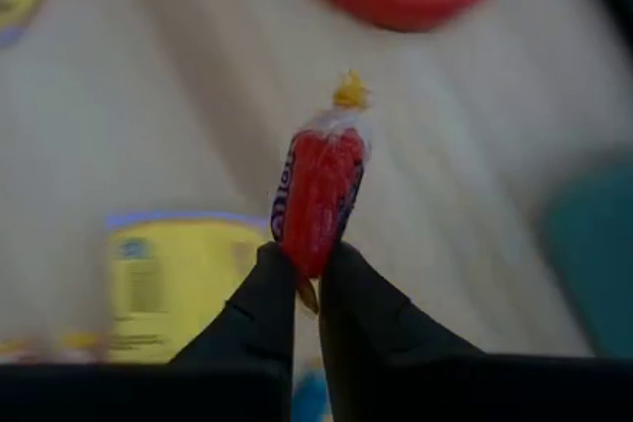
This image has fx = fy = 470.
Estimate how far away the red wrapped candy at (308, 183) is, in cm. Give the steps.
Real size ≈ 1.6 cm
Endpoints: (281, 175), (356, 198)
Size in the image = √((356 − 281)² + (198 − 175)²) = 78 px
Distance from the camera = focal length × real size ÷ size in the image = 470 × 1.6 ÷ 78 = 9.6 cm
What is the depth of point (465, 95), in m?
0.276
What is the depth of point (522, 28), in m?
0.292
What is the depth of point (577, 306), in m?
0.267
